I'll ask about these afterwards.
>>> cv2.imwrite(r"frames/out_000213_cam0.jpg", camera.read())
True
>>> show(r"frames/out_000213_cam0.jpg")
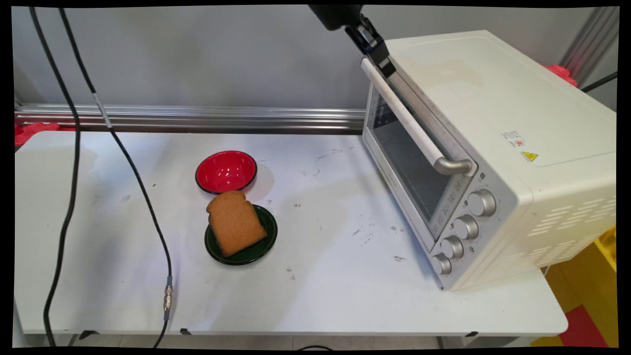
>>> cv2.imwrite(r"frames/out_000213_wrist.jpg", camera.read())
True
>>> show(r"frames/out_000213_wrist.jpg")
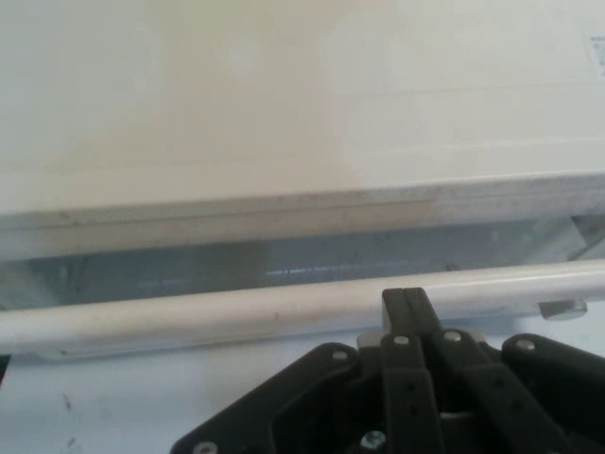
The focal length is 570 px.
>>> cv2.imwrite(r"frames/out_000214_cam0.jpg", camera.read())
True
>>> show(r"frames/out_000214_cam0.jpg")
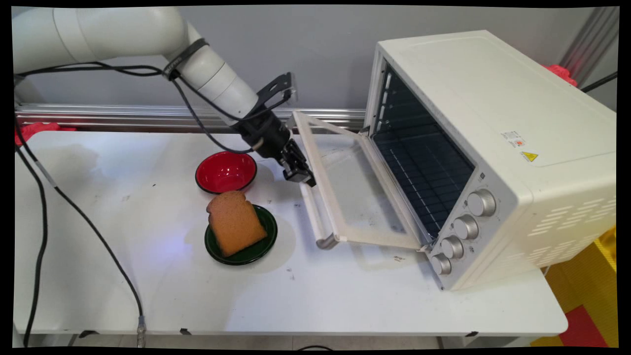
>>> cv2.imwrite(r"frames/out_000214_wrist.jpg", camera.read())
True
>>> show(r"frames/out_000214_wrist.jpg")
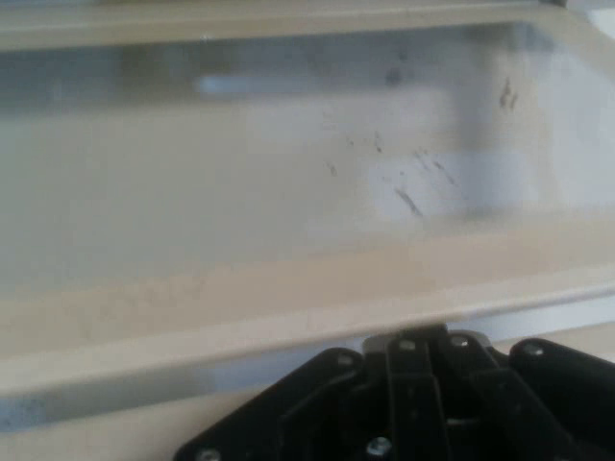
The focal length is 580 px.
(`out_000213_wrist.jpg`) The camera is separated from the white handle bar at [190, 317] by 25.4 centimeters.
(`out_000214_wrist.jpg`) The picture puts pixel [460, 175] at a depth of 35.6 centimeters.
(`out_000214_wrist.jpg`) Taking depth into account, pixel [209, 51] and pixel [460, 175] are 17.2 centimeters apart.
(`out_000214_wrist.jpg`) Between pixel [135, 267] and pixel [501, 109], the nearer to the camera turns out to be pixel [135, 267].
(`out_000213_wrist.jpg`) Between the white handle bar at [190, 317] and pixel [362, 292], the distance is 7.9 centimeters.
